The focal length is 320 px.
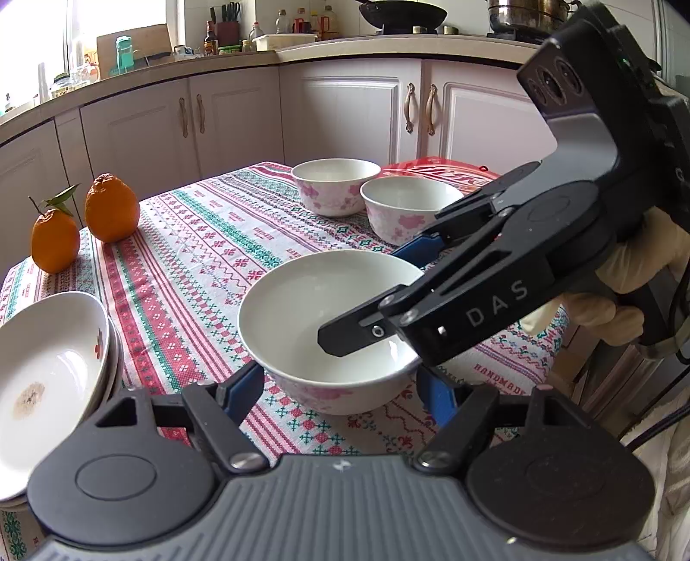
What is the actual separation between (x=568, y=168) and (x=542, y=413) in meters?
0.10

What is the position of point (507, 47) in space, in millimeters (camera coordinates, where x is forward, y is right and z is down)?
(470, 356, -520)

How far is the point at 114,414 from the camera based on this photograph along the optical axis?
7.0 cm

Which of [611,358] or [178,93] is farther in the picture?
[178,93]

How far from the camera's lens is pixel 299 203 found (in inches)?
16.80

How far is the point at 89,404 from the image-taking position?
11.8 centimetres

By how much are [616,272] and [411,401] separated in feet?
0.44

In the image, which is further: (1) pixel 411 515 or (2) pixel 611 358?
(2) pixel 611 358

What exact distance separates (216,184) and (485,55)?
635mm

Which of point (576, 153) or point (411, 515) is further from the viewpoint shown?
point (576, 153)

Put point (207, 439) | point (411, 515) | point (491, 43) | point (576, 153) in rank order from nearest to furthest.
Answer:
point (411, 515) < point (207, 439) < point (576, 153) < point (491, 43)

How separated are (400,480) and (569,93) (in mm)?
144

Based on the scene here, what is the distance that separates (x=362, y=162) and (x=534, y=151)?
0.49m

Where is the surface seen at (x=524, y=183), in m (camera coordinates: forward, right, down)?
(0.130, 0.088, -0.051)

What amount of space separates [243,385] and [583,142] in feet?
0.57

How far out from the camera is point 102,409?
69 millimetres

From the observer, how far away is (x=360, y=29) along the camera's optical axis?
1.16 meters

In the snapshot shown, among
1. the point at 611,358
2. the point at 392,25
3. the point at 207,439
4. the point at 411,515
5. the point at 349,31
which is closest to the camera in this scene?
the point at 411,515

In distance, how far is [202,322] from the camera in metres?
0.24

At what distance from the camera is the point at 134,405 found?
7.9 cm

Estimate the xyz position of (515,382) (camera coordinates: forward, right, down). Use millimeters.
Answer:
(186, 116, 62)

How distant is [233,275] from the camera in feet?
0.95

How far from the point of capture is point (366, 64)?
30.47 inches
